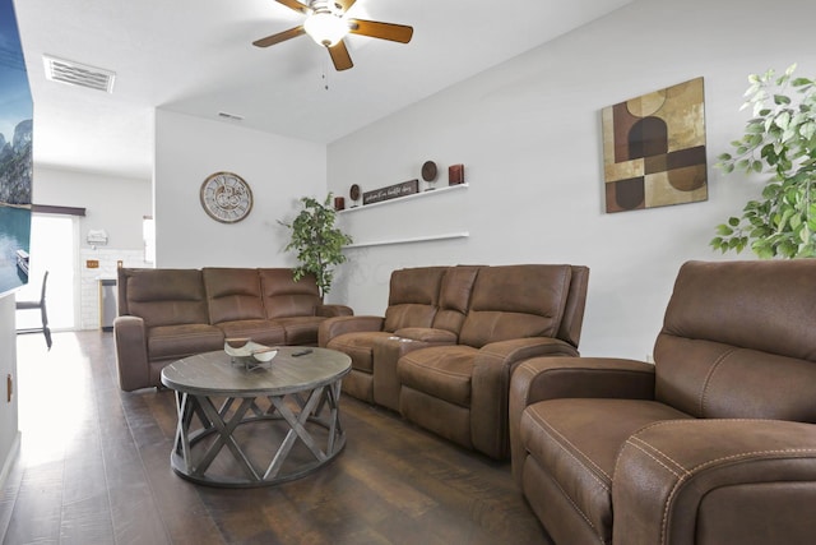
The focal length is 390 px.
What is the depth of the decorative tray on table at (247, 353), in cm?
212.7
